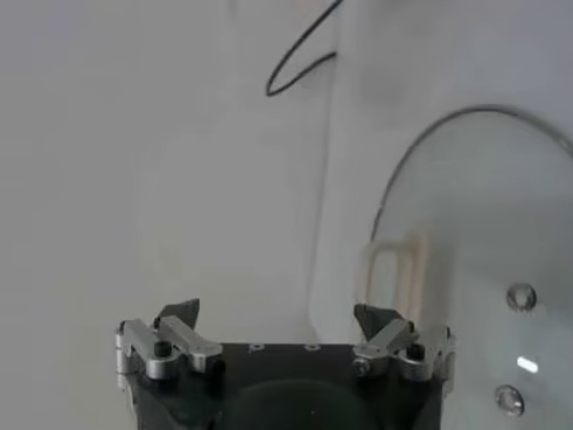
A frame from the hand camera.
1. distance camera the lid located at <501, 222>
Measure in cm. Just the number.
24.5
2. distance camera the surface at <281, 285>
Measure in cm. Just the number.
66.9
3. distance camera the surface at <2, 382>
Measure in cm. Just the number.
58.9
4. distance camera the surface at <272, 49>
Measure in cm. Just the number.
64.7
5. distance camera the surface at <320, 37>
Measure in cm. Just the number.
66.3
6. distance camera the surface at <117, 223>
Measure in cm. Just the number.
61.2
